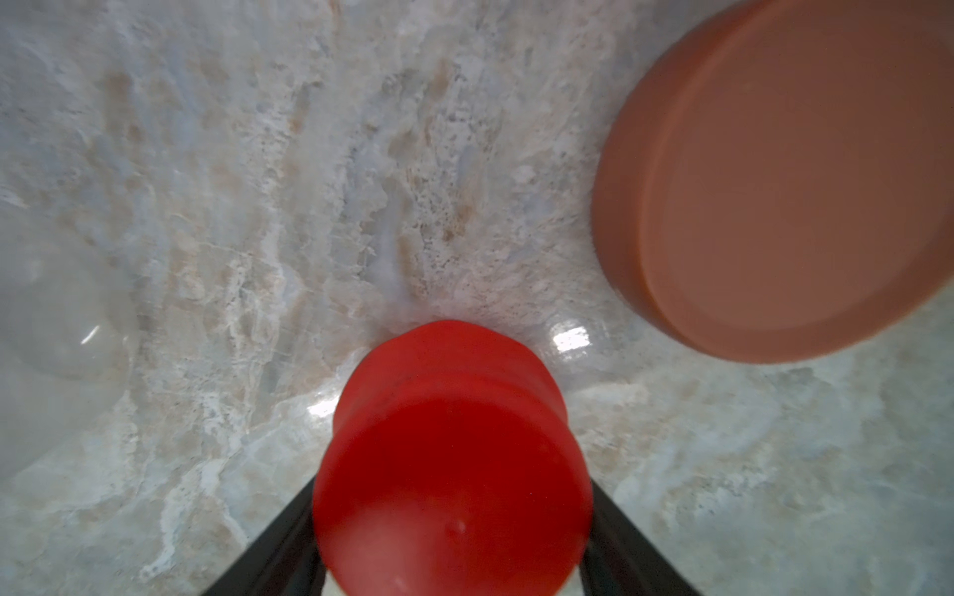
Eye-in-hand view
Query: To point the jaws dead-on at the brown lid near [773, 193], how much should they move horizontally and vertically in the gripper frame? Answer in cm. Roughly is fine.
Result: 7cm right, 7cm up
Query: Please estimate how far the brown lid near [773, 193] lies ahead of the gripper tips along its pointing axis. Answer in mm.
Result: ~15mm
